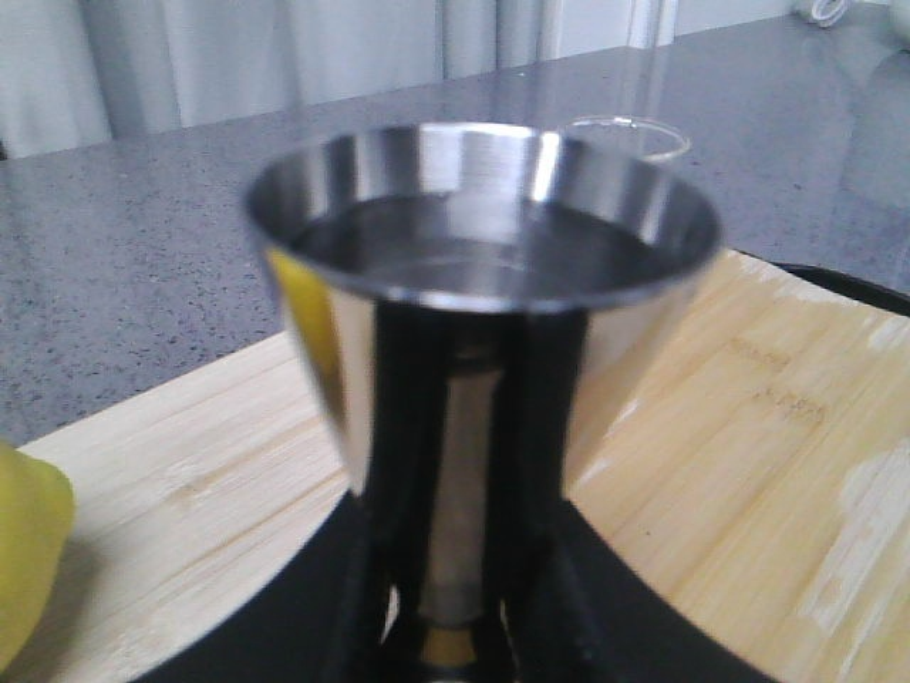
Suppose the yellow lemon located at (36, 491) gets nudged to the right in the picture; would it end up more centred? yes
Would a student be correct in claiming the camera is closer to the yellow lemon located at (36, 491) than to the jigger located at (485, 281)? no
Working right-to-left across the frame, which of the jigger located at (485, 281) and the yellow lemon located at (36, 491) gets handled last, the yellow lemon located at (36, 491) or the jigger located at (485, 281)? the yellow lemon
